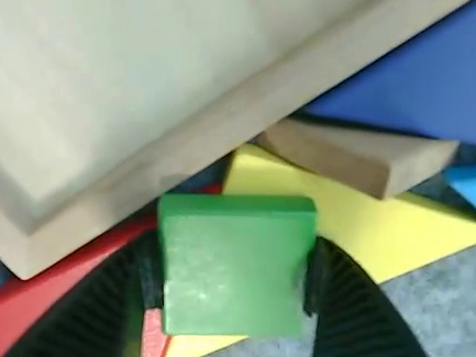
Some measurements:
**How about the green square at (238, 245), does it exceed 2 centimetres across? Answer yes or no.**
yes

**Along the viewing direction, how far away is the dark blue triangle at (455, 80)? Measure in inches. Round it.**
Maybe 4 inches.

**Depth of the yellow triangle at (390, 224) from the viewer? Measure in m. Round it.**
Looks like 0.12 metres.

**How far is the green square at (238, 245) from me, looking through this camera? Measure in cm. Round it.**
11 centimetres, roughly.

